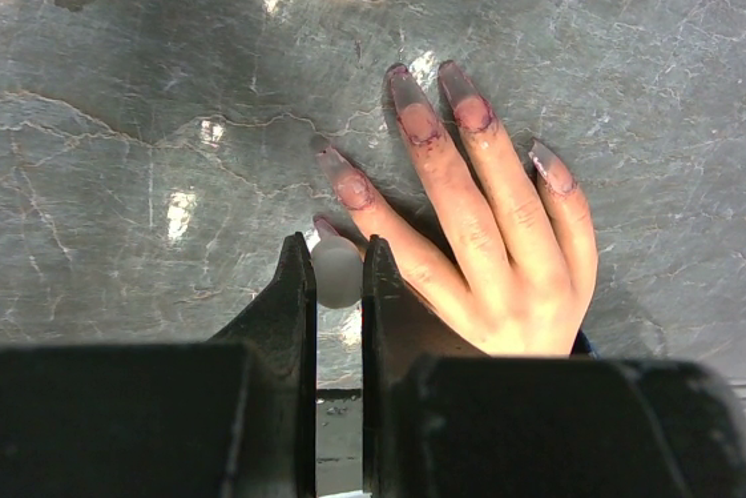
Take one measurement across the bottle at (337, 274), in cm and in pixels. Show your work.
Real size ≈ 2.1 cm
Edges: (337, 232), (337, 308)
Apparent size = 308 − 232 = 76 px
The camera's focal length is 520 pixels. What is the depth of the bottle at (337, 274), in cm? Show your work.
Depth = focal length × real size / apparent size = 520 × 2.1 / 76 = 14.4 cm
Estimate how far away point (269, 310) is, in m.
0.095
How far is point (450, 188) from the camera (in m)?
0.166
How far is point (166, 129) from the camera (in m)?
0.144
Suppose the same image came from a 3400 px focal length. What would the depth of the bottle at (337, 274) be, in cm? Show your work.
Depth = focal length × real size / apparent size = 3400 × 2.1 / 76 = 93.9 cm
